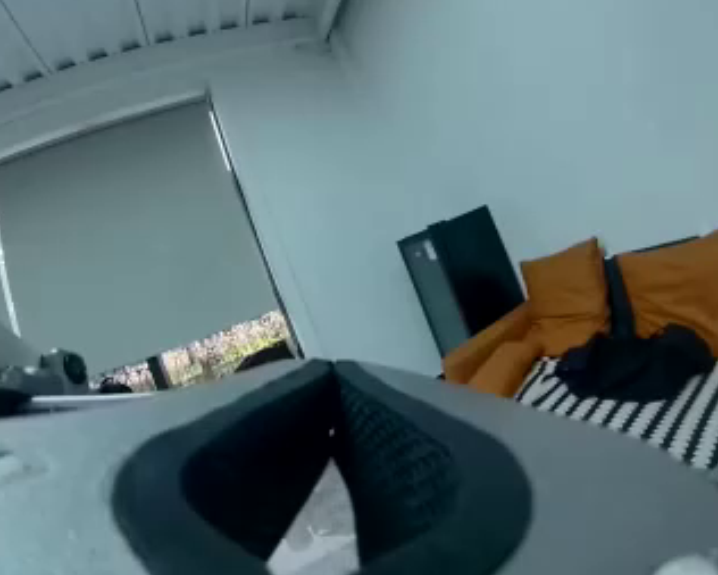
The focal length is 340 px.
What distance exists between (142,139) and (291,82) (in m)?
1.139

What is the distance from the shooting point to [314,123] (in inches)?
84.30

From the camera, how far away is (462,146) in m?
1.701

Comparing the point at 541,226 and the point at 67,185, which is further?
the point at 67,185

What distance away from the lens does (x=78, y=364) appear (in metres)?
0.163

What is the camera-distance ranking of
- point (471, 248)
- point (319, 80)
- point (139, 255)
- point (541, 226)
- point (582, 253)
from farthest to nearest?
1. point (319, 80)
2. point (139, 255)
3. point (471, 248)
4. point (541, 226)
5. point (582, 253)

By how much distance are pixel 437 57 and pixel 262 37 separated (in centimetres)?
135.1

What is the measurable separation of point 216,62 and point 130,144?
2.755 ft

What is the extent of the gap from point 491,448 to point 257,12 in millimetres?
2698

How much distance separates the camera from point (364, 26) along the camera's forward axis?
188.4 centimetres

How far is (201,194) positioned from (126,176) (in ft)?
1.757

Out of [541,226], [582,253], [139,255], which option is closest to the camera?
[582,253]

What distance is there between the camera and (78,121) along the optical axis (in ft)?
5.461

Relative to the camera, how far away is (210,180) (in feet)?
6.793

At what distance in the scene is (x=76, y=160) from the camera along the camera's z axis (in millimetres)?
1778

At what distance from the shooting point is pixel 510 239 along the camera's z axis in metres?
1.729

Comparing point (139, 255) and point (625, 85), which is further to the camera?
point (139, 255)

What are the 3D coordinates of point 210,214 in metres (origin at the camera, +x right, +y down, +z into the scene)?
(-0.963, -0.439, 2.070)

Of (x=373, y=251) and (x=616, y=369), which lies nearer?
(x=616, y=369)

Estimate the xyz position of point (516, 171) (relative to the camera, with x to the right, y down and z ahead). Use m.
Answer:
(0.752, -0.512, 1.480)

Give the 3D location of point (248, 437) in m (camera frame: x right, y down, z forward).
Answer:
(-0.026, 0.037, 0.081)

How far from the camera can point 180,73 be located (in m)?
1.868

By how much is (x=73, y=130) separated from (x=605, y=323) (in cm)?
308.8
